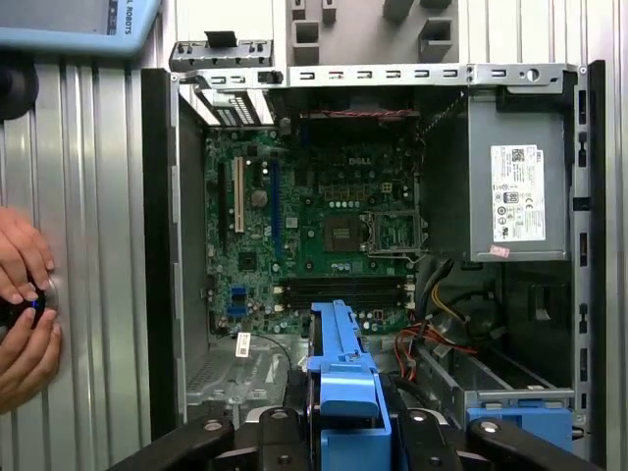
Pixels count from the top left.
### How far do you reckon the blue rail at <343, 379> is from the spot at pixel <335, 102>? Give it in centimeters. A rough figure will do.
25 cm

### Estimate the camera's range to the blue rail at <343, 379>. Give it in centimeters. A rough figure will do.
12 cm

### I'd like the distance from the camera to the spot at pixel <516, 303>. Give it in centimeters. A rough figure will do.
43 cm

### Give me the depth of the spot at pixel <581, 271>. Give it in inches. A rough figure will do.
12 in

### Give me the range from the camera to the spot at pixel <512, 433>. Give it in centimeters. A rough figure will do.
10 cm

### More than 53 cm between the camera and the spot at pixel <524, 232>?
no

